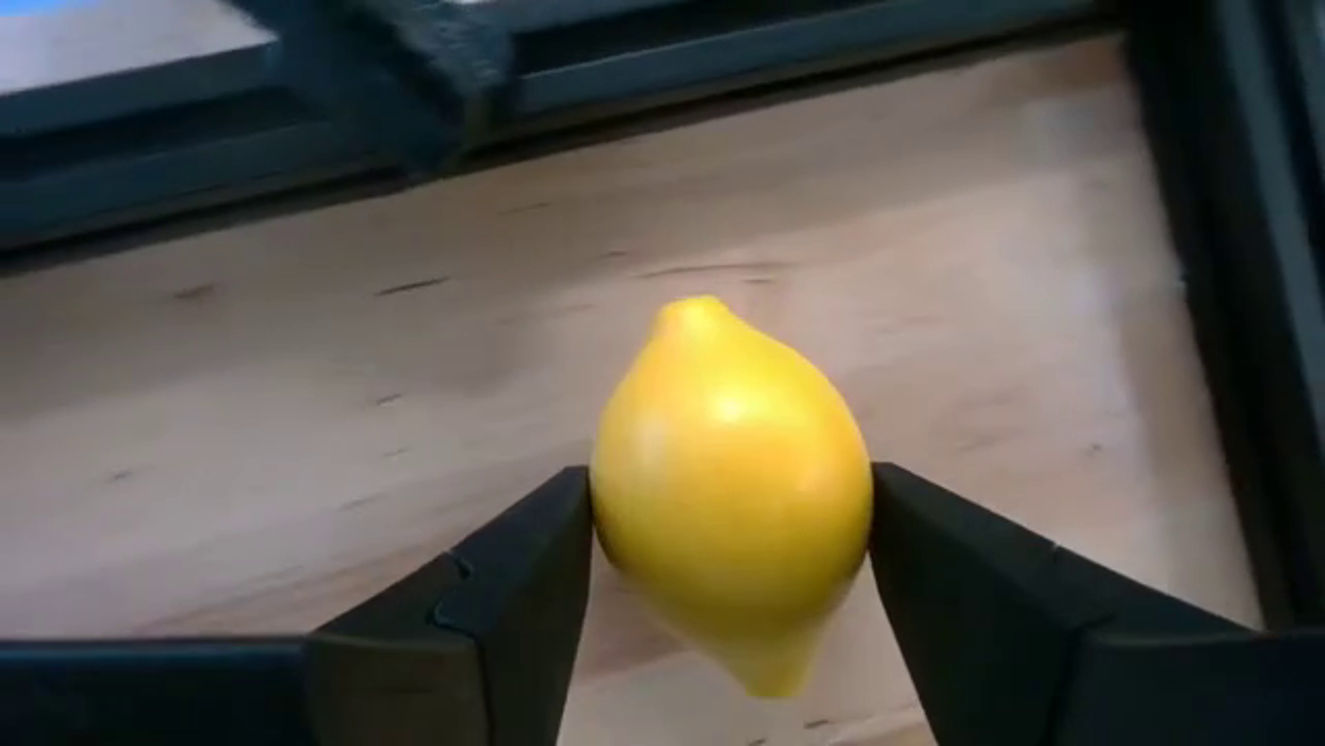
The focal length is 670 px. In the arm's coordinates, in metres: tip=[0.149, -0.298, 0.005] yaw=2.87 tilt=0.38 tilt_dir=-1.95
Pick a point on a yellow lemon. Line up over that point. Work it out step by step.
Yellow lemon: pixel (731, 481)
Going straight down, the gripper lands at: (740, 486)
Gap right in the picture ≈ -0.005 m
Gap up in the picture ≈ 0.004 m
Picture right, in the arm's axes = (cos(yaw), sin(yaw)) = (cos(2.87), sin(2.87)) = (-0.963, 0.268)
Picture up, in the arm's axes = (-sin(yaw), cos(yaw)) = (-0.268, -0.963)
Move = gap right × picture right + gap up × picture up = -0.005 × (-0.963, 0.268) + 0.004 × (-0.268, -0.963) = (0.004, -0.005) m
Target = tip + move = (0.149, -0.298) + (0.004, -0.005) = (0.153, -0.303) m
Length of the move = √(0.004² + (-0.005)²) = 0.006 m
Lined up before the move (within 0.02 m)? 0.006 < 0.02, so yes
